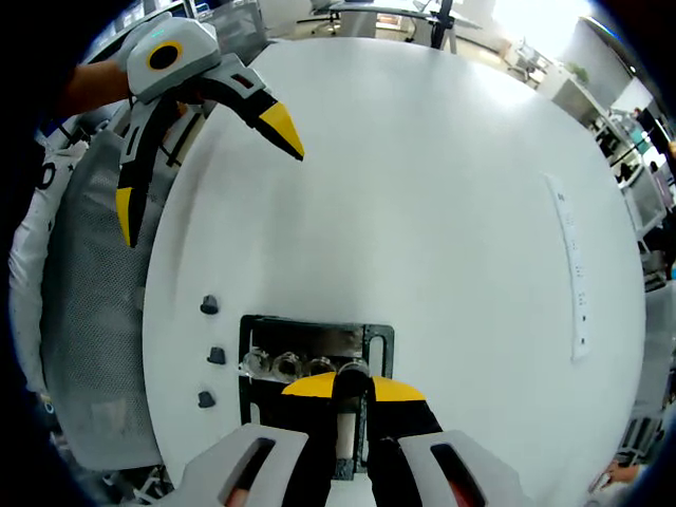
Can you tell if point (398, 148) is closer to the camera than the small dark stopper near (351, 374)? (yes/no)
no
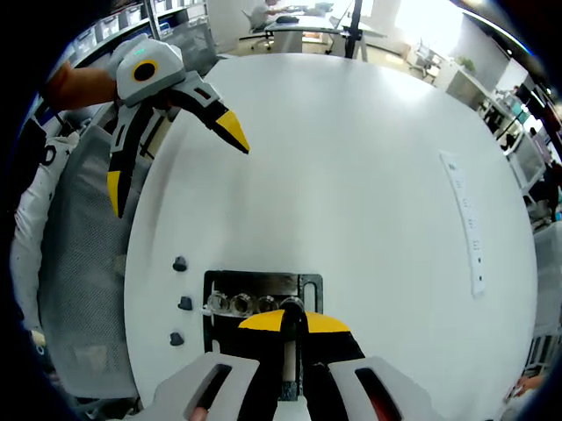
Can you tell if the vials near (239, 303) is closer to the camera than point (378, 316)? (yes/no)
yes
